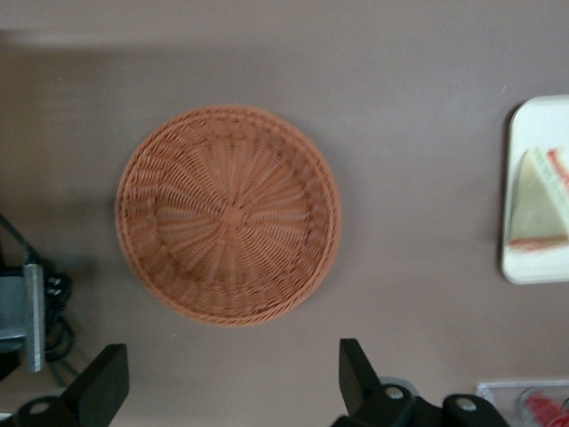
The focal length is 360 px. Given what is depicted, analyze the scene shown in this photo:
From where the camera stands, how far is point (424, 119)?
506 millimetres

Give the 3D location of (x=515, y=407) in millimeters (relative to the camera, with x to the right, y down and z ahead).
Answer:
(382, 322, 587)

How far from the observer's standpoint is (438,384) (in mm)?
579

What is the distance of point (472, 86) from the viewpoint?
1.635 ft

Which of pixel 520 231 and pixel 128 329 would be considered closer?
pixel 520 231

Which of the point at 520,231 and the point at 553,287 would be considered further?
the point at 553,287

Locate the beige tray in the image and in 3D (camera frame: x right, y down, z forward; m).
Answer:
[536,269], at (0.385, 0.086, 0.543)

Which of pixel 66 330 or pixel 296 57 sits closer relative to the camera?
pixel 296 57

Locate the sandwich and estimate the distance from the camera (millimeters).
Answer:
(544, 208), 479 millimeters

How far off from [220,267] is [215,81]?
261mm

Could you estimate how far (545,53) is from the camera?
0.491 metres

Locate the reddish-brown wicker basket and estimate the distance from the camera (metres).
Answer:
(228,213), 0.519 metres

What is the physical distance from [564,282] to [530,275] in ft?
0.193

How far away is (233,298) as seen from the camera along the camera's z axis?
0.526 meters

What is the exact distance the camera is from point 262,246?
1.731ft

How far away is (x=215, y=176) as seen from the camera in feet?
1.666

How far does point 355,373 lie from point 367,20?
48.4 cm

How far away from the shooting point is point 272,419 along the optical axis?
23.18 inches

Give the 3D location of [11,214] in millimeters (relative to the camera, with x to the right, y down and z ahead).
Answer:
(-397, 2, 526)

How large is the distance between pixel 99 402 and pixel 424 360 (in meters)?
0.565
